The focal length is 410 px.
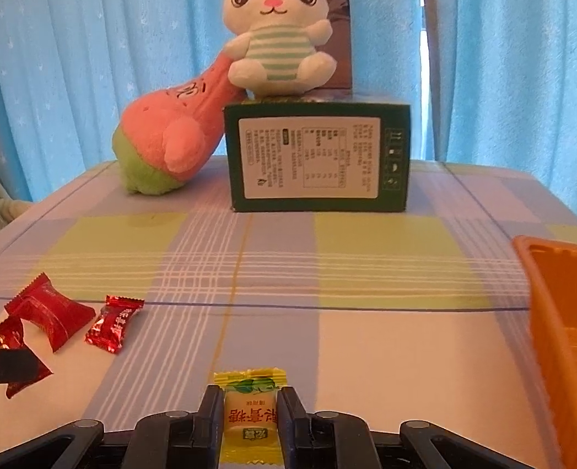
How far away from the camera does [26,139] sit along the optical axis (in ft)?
3.647

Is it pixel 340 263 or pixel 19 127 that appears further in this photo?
pixel 19 127

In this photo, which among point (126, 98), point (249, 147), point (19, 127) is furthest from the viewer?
point (19, 127)

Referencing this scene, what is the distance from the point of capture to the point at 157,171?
514mm

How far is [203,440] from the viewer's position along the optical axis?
84 millimetres

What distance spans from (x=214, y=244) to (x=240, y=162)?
10.4cm

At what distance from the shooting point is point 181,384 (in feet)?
0.827

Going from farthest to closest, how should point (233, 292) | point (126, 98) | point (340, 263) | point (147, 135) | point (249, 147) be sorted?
point (126, 98) > point (147, 135) > point (249, 147) > point (340, 263) > point (233, 292)

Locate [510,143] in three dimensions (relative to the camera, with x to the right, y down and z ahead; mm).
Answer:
(418, -184, 691)

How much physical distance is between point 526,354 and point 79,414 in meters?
0.322

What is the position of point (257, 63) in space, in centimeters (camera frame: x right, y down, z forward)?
(-3.0, -18.9, 42.9)

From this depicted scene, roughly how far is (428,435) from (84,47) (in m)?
1.106

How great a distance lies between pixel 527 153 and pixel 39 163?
1320 millimetres

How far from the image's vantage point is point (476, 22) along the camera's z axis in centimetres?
63.5

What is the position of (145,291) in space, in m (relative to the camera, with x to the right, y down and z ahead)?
(-0.125, 0.048, 0.346)

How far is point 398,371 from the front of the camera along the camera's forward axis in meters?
0.261

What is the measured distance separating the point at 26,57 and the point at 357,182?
3.596ft

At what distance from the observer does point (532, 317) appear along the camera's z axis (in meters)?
0.271

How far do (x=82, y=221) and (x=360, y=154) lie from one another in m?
0.350

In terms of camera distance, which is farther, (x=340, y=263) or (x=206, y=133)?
(x=206, y=133)

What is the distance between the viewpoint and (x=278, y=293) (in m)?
0.340

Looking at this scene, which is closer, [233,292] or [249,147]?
[233,292]

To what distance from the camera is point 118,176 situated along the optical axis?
64.6cm
